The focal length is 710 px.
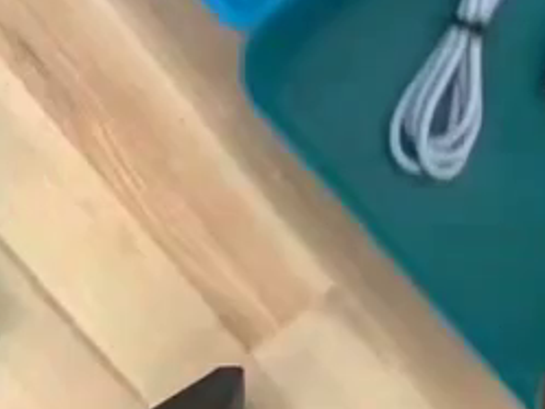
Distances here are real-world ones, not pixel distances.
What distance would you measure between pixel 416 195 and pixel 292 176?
4.9 centimetres

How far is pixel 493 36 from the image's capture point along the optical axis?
10.55 inches

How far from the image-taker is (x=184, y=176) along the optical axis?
277mm

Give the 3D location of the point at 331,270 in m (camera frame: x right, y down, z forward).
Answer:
(0.024, 0.026, 0.279)

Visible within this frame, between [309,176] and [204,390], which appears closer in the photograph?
[204,390]

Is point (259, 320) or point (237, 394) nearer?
point (237, 394)

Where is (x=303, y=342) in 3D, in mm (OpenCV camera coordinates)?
(13, 55, 281)

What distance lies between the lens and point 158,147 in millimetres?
276

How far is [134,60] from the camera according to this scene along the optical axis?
0.898ft

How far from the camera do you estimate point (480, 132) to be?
27.1cm

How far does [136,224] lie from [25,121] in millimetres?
55

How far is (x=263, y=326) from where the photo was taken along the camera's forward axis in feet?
0.921

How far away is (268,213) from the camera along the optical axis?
0.910ft

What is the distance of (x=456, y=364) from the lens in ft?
0.919

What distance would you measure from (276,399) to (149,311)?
0.062m

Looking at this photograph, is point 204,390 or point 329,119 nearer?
point 204,390

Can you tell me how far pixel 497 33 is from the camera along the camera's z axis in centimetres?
26.8

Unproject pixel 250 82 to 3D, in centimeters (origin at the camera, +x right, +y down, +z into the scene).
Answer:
(-0.6, -3.6, 22.0)

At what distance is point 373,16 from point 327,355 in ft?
0.432

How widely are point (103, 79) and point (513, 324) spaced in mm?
184

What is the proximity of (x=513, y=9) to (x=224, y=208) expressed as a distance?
13.2 cm
